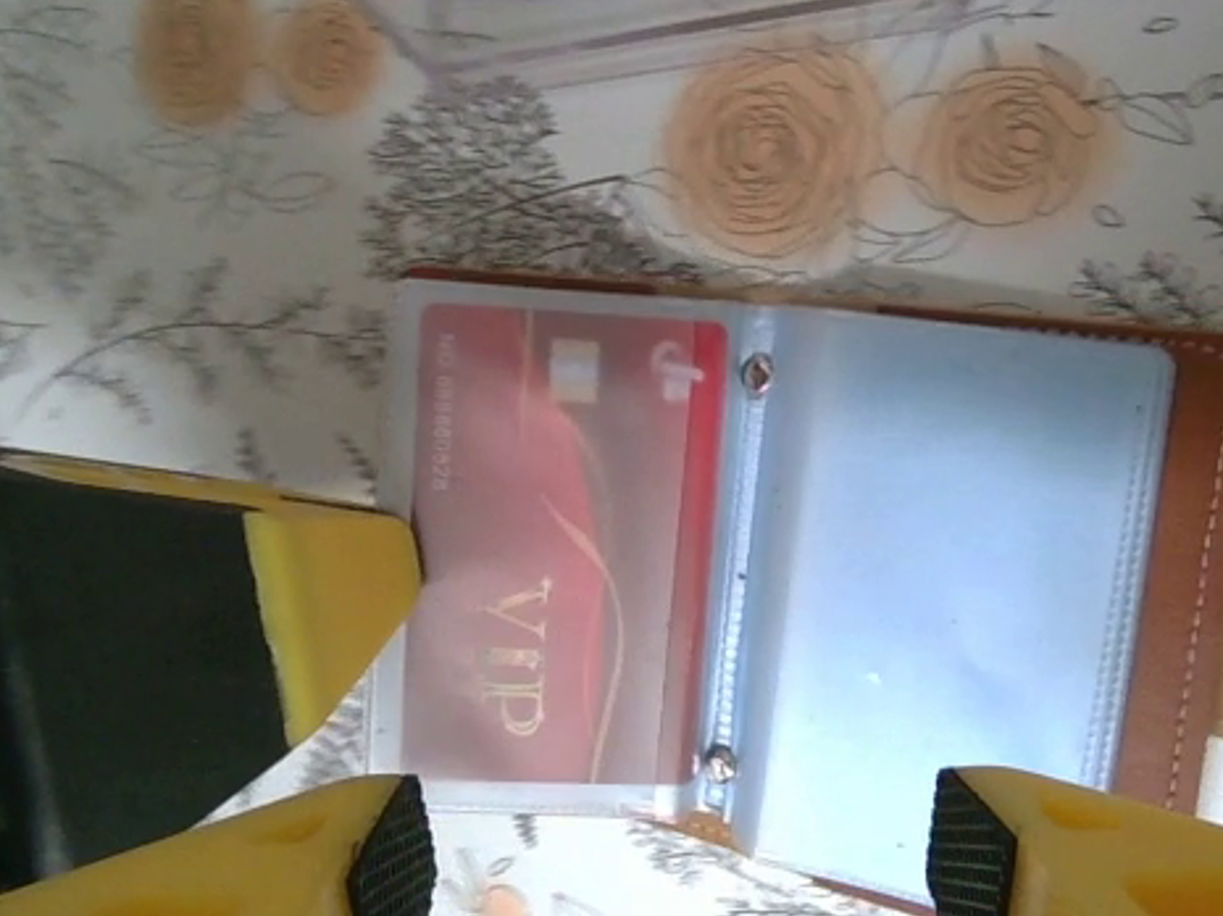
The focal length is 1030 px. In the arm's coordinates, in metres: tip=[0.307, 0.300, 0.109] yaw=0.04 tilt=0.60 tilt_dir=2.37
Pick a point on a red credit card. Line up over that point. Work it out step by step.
Red credit card: pixel (566, 425)
Where the gripper would land: (895, 628)
Error right in the picture: about -0.055 m
Error up in the picture: about 0.034 m
Picture right, in the arm's axes = (cos(yaw), sin(yaw)) = (cos(0.04), sin(0.04)) = (0.999, 0.040)
Picture up, in the arm's axes = (-sin(yaw), cos(yaw)) = (-0.040, 0.999)
Move = error right * picture right + error up * picture up = -0.055 * (0.999, 0.040) + 0.034 * (-0.040, 0.999) = (-0.056, 0.032) m
New position = tip + move = (0.307, 0.300) + (-0.056, 0.032) = (0.251, 0.332) m
Distance to move = sqrt((-0.056)^2 + 0.032^2) = 0.064 m
Lined up before the move (within 0.02 m)? 0.064 >= 0.02, so no
